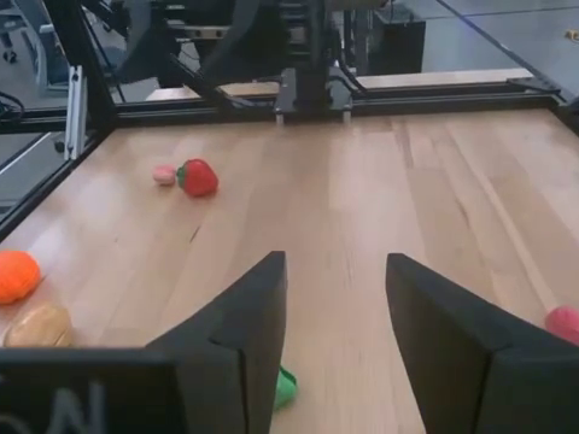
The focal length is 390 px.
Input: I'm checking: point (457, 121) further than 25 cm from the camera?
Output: Yes.
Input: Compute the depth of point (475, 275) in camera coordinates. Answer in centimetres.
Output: 34.9 cm.
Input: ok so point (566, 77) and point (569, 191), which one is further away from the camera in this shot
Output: Point (566, 77).
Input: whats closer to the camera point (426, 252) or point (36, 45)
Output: Point (426, 252).
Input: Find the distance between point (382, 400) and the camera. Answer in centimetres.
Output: 26.7 cm.
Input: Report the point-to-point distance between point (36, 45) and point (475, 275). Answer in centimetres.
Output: 253.3 cm.
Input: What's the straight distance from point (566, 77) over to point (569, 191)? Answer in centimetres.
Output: 306.4 cm.
